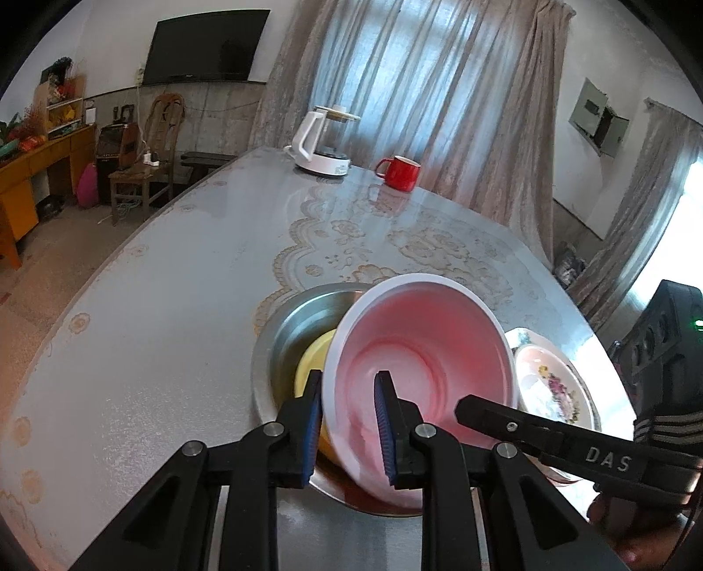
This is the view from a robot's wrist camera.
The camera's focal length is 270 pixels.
Determine whether the steel basin at pixel <290, 321> is positioned farther from the camera than the point at pixel <554, 391>.
Answer: no
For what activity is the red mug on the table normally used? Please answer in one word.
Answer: Drinking
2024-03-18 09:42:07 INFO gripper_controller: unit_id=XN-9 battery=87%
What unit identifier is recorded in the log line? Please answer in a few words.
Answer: XN-9
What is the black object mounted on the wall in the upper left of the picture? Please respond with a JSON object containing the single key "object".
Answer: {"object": "television"}
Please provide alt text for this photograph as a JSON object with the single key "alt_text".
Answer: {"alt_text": "A black gripper reaches towards a pink bowl beside a metal basin on a patterned table, with curtained windows in the background."}
What is the distance between the camera and the red mug at pixel <400, 172>?
Answer: 66.7 centimeters
